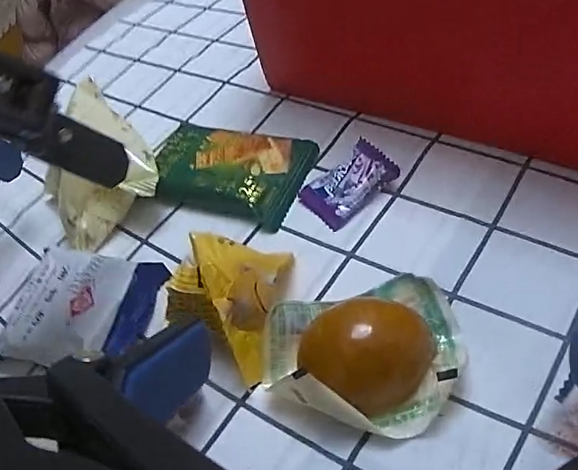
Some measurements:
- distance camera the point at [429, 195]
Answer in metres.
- Its depth is about 0.255 m.
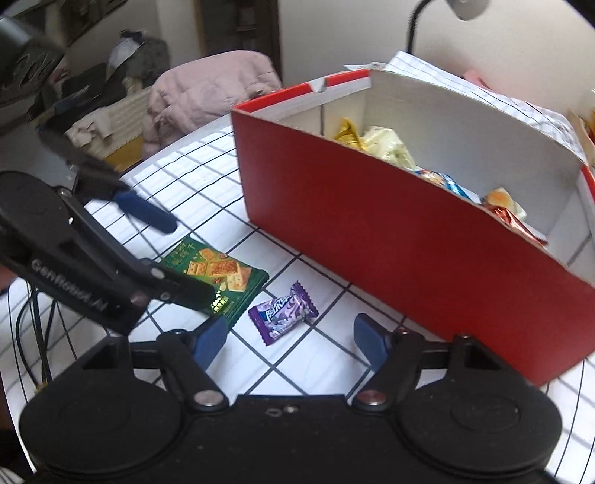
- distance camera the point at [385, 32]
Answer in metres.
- Its depth is about 0.764 m.
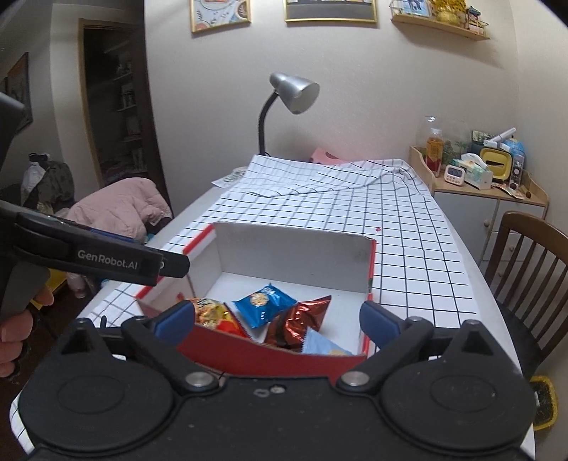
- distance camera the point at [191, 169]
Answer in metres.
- Its depth is about 1.304 m.
